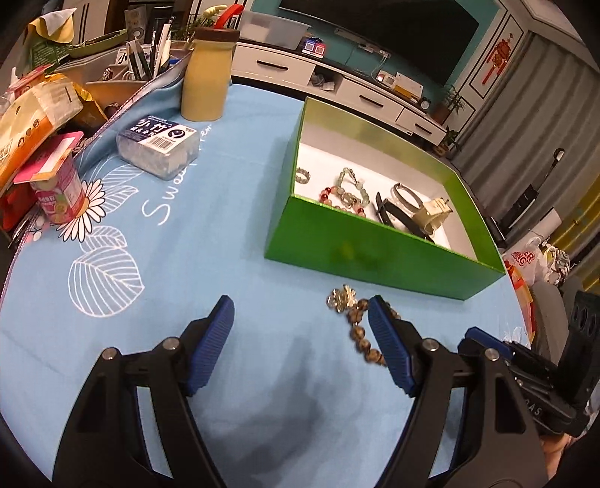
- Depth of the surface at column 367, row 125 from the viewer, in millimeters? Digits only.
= 283
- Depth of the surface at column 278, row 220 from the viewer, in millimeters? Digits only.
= 154
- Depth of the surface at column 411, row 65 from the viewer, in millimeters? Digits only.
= 1511
